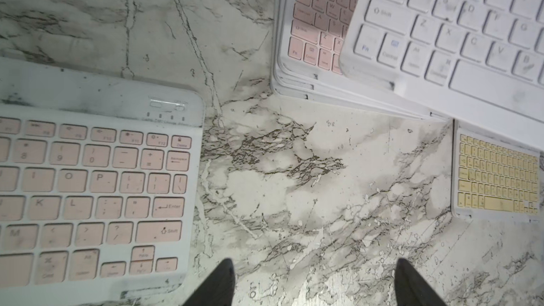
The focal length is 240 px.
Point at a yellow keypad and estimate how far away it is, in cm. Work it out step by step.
Position in the image: (497, 185)
Edges: (493, 209), (500, 146)
Size in pixels = √((500 − 493)² + (209 − 146)²) = 63 px
Actual size ≈ 10.1 cm
Distance = focal length × actual size / size in pixels = 240 × 10.1 / 63 = 38.5 cm
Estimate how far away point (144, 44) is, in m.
0.19
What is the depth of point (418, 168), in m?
0.31
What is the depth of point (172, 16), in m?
0.20
